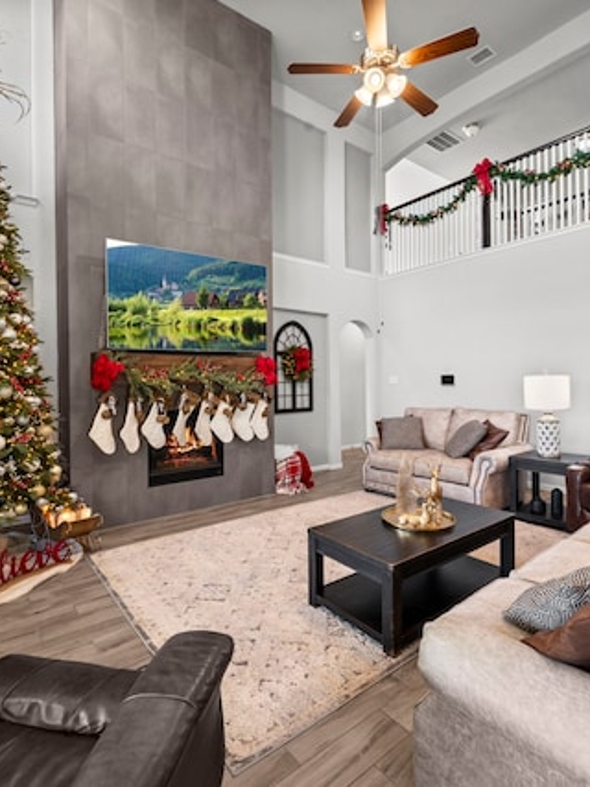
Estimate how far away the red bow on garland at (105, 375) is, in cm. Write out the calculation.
Endpoints: (105, 352), (105, 392)
True size ~ 32.6 cm
Size in pixels = 392 - 352 = 40 px
Focal length ~ 460 px
Depth = focal length * true size / size in pixels = 460 * 32.6 / 40 = 374.9 cm
